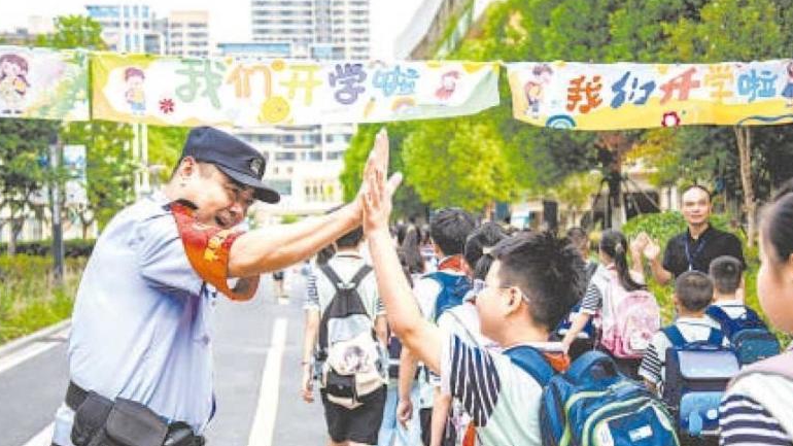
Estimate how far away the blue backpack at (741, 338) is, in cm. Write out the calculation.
Edge pixels: (718, 304), (756, 362)
Actual span ≈ 32.8 cm
Span in the image = sqrt((756 - 718)^2 + (362 - 304)^2) = 69 px
Focal length ≈ 970 px
Depth = focal length * actual span / span in the image = 970 * 32.8 / 69 = 461.1 cm
